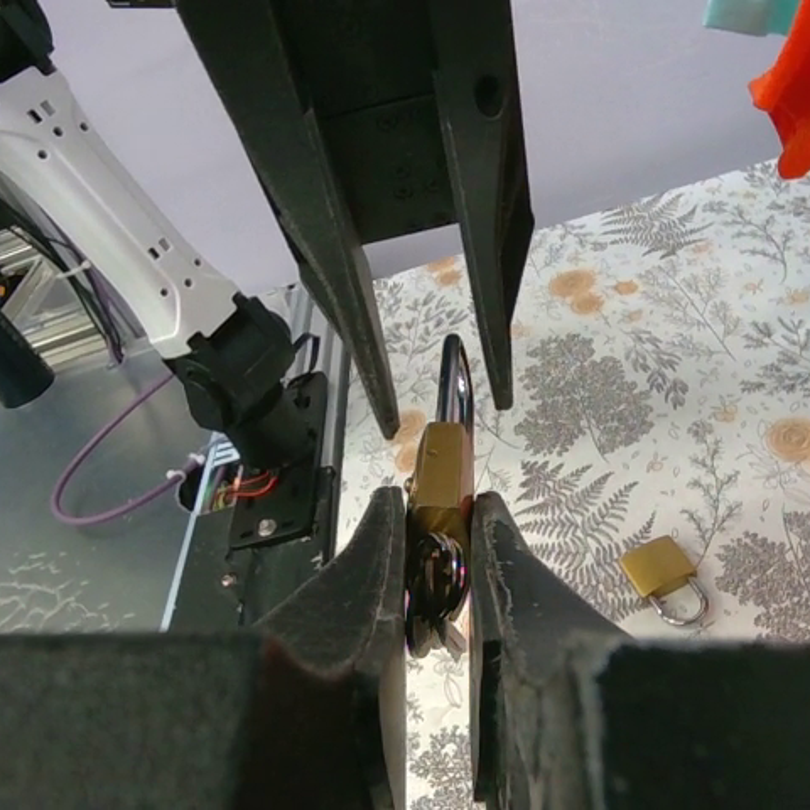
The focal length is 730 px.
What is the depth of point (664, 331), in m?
0.61
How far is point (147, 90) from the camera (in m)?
0.72
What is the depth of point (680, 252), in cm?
68.1
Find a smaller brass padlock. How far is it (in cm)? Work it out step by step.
Pixel: (657, 566)
Edges: (645, 598), (694, 565)
Size in the image = sqrt((694 - 645)^2 + (598 - 565)^2) = 59 px
True size: about 3.5 cm
Depth = focal length * true size / size in the image = 730 * 3.5 / 59 = 43.3 cm
